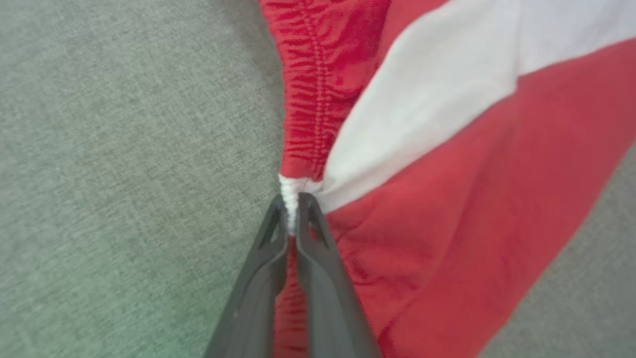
**Question:** Distance of the spot at pixel column 83, row 252 from camera < 6 inches?
**Answer:** yes

**Question:** Let me check the distance from the spot at pixel column 91, row 86 to the spot at pixel column 83, row 252.
**Answer:** about 2.6 inches

**Question:** The spot at pixel column 168, row 352 to the spot at pixel column 288, row 56, how far?
**Answer:** about 4.3 inches

**Question:** I want the depth gap: how far behind the spot at pixel column 168, row 352 is the spot at pixel column 268, row 108?
**Answer:** about 1.2 inches

**Question:** Are the camera and the spot at pixel column 206, row 248 separated by more than 6.5 inches?
**Answer:** no

**Question:** I need to know: is the spot at pixel column 288, row 56 over 10 inches from the camera?
**Answer:** no

**Question:** From the camera's point of view, is the spot at pixel column 91, row 86 more than 2 inches away?
**Answer:** yes

**Question:** how far away is the spot at pixel column 303, row 98 from the camera in this shot
**Answer:** about 4.3 inches

